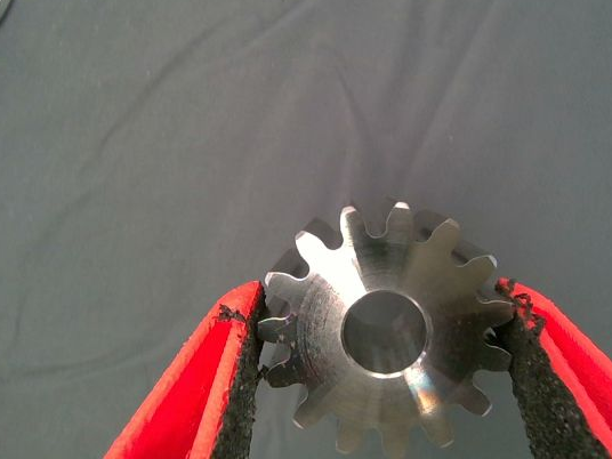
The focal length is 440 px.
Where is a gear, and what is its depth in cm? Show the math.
Location: (383, 330)
Edge pixels: (373, 428), (402, 203)
Span in the image = √((402 - 373)² + (428 - 203)²) = 227 px
Real span ≈ 4.4 cm
Distance = focal length · real span / span in the image = 440 · 4.4 / 227 = 8.5 cm
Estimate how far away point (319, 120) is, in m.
0.245
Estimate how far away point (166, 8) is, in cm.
22.7
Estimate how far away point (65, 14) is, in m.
0.223
